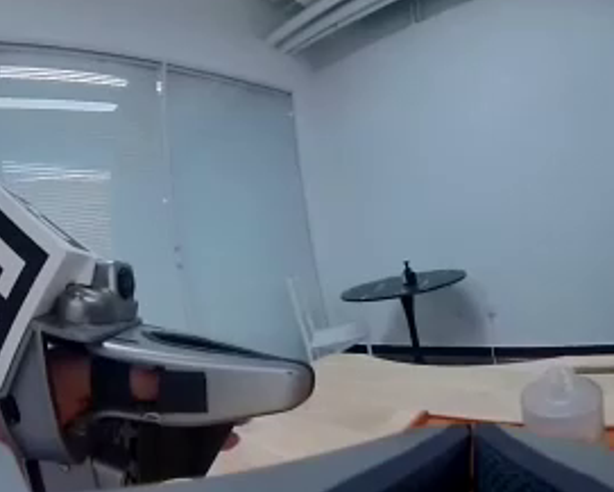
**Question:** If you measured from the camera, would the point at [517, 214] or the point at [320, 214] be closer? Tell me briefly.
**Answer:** The point at [517, 214], by the look of it.

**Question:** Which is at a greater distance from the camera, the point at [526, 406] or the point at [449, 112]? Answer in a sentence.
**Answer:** The point at [449, 112] is further.

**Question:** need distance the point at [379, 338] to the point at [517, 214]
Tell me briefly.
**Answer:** Approximately 1.53 metres.

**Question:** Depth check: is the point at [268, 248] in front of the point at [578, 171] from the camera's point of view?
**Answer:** no

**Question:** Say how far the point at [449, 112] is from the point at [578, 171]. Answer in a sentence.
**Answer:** They're about 0.97 metres apart.

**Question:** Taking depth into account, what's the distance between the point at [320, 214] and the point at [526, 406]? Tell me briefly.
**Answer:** approx 2.83 metres

